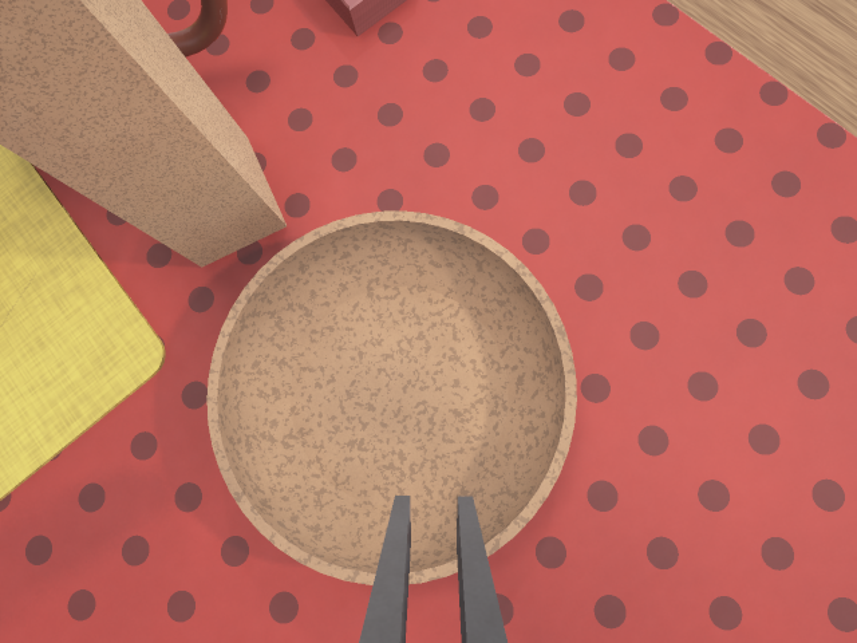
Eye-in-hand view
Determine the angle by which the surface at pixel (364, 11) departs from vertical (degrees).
around 0°
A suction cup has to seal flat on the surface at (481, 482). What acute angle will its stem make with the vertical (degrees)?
around 36°
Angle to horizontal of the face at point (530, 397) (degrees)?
around 43°
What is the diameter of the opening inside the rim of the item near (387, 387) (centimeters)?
around 11.9 centimetres
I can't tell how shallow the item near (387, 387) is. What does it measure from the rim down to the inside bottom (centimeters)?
around 2.7 centimetres
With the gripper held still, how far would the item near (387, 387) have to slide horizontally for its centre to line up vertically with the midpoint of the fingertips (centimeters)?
around 3.9 centimetres
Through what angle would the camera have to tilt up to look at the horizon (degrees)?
around 78°
